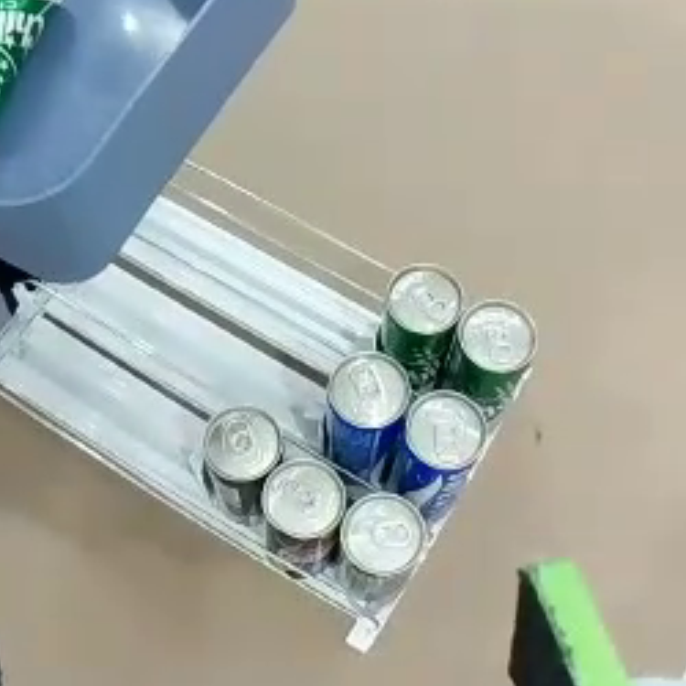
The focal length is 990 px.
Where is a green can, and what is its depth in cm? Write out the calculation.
Position in the image: (426, 297)
Edges: (382, 318), (451, 336)
Apparent size = sqrt((451 - 382)^2 + (336 - 318)^2) = 71 px
Real size ≈ 4.7 cm
Depth = focal length * real size / apparent size = 990 * 4.7 / 71 = 65.5 cm
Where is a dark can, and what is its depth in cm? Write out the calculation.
Position in the image: (366, 393)
Edges: (327, 405), (401, 427)
Apparent size = sqrt((401 - 327)^2 + (427 - 405)^2) = 77 px
Real size ≈ 4.8 cm
Depth = focal length * real size / apparent size = 990 * 4.8 / 77 = 61.7 cm
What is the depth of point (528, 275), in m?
0.80
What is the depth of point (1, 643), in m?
0.68
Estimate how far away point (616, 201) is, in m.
0.83
